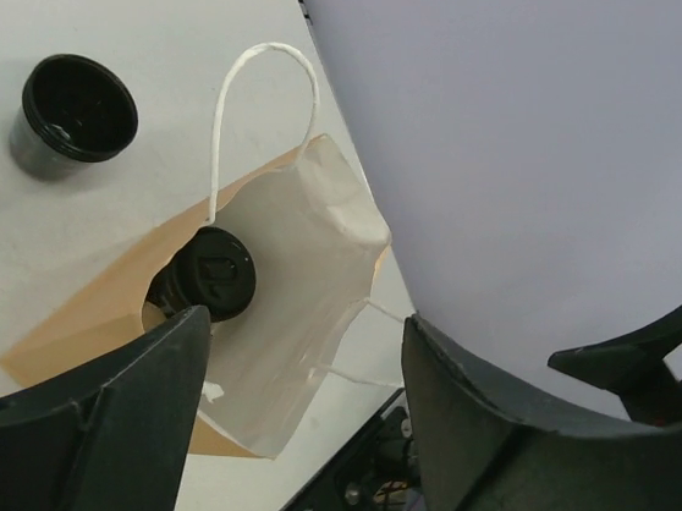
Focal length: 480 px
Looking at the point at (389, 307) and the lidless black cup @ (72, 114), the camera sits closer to the lidless black cup @ (72, 114).
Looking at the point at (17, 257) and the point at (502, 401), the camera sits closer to the point at (502, 401).
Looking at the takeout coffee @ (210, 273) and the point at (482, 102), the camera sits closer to the takeout coffee @ (210, 273).
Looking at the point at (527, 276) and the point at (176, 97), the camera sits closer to the point at (176, 97).
